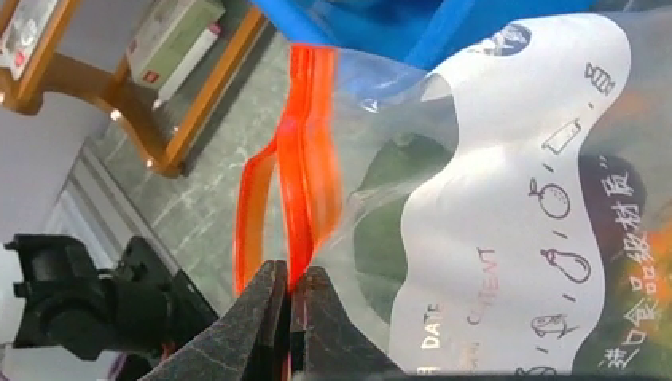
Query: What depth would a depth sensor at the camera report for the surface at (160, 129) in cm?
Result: 68.6 centimetres
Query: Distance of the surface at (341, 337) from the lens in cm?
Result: 10.2 centimetres
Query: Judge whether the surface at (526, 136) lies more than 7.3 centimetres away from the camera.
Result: yep
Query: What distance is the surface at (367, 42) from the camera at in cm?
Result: 48.7 centimetres
